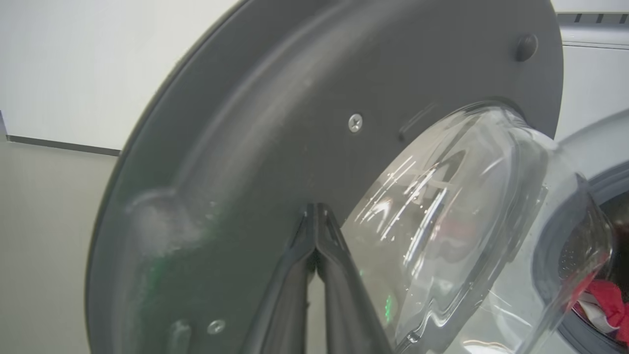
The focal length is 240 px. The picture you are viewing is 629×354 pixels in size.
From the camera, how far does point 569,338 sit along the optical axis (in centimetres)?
31.8
